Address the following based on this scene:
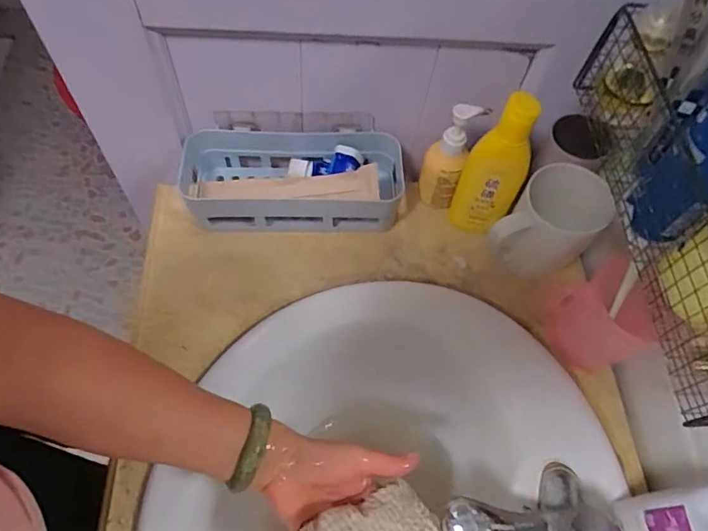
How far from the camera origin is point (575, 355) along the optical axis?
1.693ft

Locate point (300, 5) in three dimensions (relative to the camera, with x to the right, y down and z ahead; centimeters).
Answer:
(-4.6, -22.4, 43.4)

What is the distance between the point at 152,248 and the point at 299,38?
10.98 inches

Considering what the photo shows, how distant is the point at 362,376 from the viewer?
21.52 inches

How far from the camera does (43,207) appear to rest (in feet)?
4.27

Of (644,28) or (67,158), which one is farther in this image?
(67,158)

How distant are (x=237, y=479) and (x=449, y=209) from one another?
0.39m

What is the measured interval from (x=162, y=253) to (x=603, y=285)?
46.9cm

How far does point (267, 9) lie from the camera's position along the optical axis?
1.426 ft

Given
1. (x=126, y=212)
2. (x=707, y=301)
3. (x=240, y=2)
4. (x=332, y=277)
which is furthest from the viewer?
(x=126, y=212)

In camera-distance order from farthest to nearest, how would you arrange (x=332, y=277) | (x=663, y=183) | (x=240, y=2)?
(x=332, y=277) → (x=240, y=2) → (x=663, y=183)

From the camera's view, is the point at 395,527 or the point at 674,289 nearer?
the point at 674,289

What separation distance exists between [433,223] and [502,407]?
227mm

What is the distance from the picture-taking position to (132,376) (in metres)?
0.35

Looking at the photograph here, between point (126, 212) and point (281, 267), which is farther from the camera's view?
point (126, 212)

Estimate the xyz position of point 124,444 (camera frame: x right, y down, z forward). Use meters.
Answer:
(-0.156, 0.122, 0.335)

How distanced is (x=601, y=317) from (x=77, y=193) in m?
1.31

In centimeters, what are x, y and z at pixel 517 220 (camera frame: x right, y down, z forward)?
(16.4, -4.5, 49.2)

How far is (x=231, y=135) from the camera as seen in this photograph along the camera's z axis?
0.57 meters

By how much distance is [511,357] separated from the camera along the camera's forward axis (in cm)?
51.4

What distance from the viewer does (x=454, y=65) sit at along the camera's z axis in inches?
20.36

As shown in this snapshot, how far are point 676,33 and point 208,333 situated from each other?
483 millimetres

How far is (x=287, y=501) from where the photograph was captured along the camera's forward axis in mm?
388
